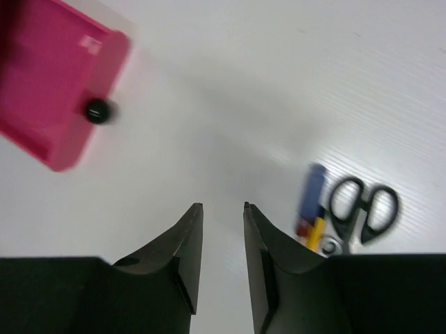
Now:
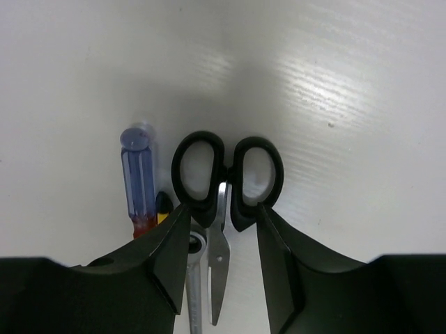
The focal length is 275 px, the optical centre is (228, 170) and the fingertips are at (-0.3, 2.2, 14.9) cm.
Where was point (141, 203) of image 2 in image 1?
[309, 209]
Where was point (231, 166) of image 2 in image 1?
[367, 200]
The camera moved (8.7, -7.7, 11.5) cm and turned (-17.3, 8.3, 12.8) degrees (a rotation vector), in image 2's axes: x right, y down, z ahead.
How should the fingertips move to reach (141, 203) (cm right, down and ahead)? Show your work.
Same point in image 1: (309, 209)
Lens distortion: small
Without the rotation = (309, 209) rotated by (17.3, -8.3, -12.8) degrees = (265, 112)
Shift in x = 265 − 141 = 124 px
Pixels from centre = 265 − 228 = 37 px
Depth = (focal length × move right − pixels from centre × move ahead) ÷ shift = (275 × 8.7 − 37 × 11.5) ÷ 124 = (2392.5 − 425.5) ÷ 124 = 1967 ÷ 124 = 15.9 cm
Right of the camera = (x − centre x) × depth ÷ focal length = (141 − 228) × 15.9 ÷ 275 = -5.0 cm
Down from the camera = (y − centre y) × depth ÷ focal length = (203 − 170) × 15.9 ÷ 275 = 1.9 cm
Offset = (right, down, depth) − fingertips = (-5.0, 1.9, 15.9) − (-0.3, 2.2, 14.9) = (-4.7, -0.3, 1.0) cm
Would closing now pinch that exact spot? maybe
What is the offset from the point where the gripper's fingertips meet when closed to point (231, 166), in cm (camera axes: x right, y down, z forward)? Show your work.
Same point in image 1: (367, 200)
Lens distortion: small
Without the rotation = (367, 200) rotated by (17.3, -8.3, -12.8) degrees = (317, 91)
Shift in x = 317 − 231 = 86 px
Pixels from centre = 317 − 228 = 89 px
Depth = (focal length × move right − pixels from centre × move ahead) ÷ shift = (275 × 8.7 − 89 × 11.5) ÷ 86 = (2392.5 − 1023.5) ÷ 86 = 1369 ÷ 86 = 15.9 cm
Right of the camera = (x − centre x) × depth ÷ focal length = (231 − 228) × 15.9 ÷ 275 = 0.2 cm
Down from the camera = (y − centre y) × depth ÷ focal length = (166 − 170) × 15.9 ÷ 275 = -0.2 cm
Offset = (right, down, depth) − fingertips = (0.2, -0.2, 15.9) − (-0.3, 2.2, 14.9) = (0.5, -2.4, 1.0) cm
Would closing now pinch that exact spot? no
